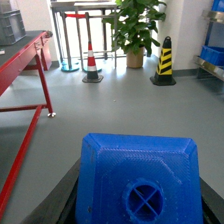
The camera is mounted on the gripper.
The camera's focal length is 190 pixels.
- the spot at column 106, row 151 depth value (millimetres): 64
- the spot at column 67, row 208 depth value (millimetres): 64
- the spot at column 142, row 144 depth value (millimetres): 67
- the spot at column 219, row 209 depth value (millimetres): 62
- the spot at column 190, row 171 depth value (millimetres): 64
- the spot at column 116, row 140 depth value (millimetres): 69
